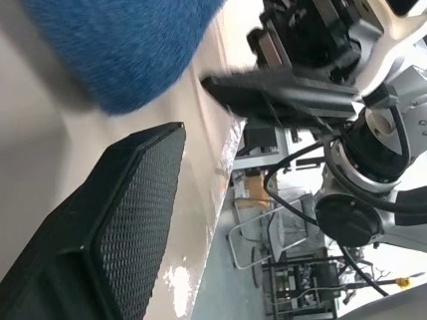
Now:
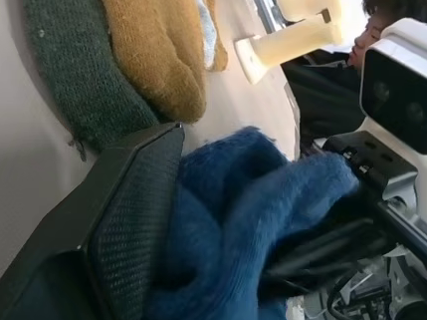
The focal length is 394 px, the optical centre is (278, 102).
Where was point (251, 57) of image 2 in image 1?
out of view
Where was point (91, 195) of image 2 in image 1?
on the gripper
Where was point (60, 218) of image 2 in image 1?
on the gripper
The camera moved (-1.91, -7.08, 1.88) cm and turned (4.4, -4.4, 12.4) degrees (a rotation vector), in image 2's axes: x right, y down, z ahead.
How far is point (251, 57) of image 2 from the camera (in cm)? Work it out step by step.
In image 1: out of view, so can't triangulate
Estimated depth ~ 41.2 cm
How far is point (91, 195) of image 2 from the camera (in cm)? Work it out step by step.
In image 1: it moves with the camera, so can't triangulate
Estimated depth ~ 6.5 cm
